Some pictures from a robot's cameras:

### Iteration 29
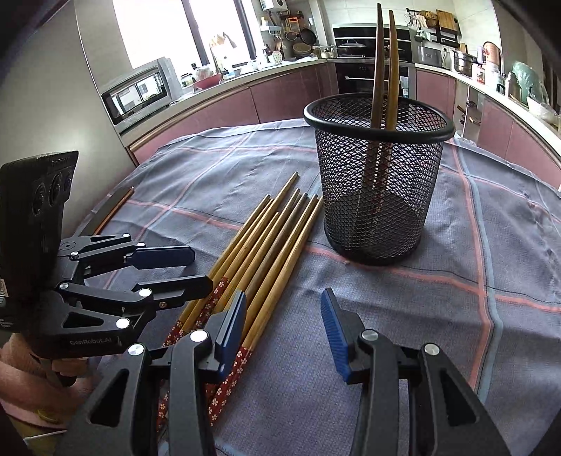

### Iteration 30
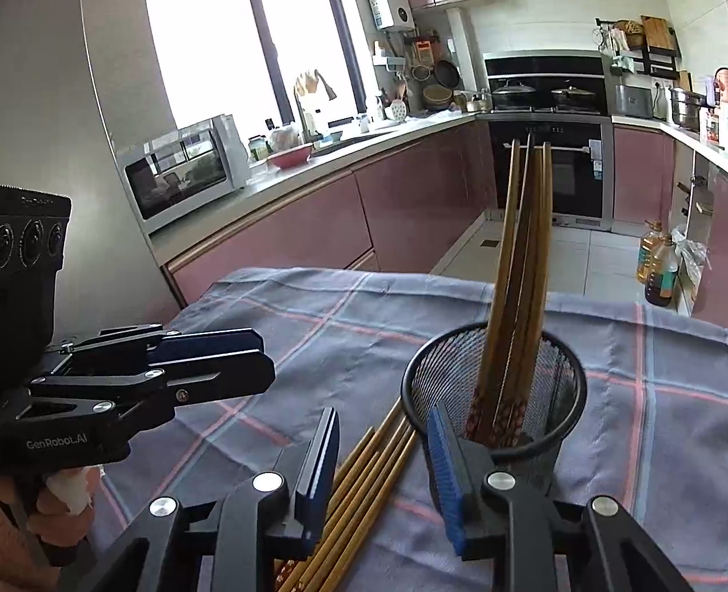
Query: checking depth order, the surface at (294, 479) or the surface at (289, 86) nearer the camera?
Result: The surface at (294, 479)
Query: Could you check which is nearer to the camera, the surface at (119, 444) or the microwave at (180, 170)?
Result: The surface at (119, 444)
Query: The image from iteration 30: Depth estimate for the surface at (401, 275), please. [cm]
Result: 43.7 centimetres
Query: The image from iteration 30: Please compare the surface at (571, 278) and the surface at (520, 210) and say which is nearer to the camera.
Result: The surface at (520, 210)
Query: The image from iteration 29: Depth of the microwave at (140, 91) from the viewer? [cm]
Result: 59.1 centimetres
